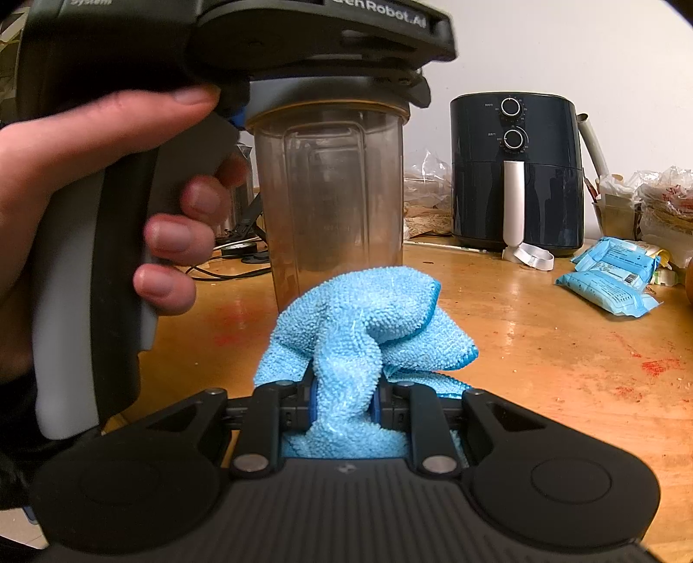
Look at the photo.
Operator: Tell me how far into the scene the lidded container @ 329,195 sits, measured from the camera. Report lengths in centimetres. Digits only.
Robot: 15.3
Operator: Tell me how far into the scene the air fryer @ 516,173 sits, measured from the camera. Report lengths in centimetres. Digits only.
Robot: 40.6
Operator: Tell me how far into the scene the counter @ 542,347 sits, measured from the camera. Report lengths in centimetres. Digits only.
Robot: 20.8
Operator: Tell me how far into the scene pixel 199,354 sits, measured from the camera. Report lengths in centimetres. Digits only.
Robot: 23.2
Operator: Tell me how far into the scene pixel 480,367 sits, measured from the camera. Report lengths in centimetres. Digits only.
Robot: 19.4
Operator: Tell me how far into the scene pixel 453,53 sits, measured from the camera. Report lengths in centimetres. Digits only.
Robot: 8.2
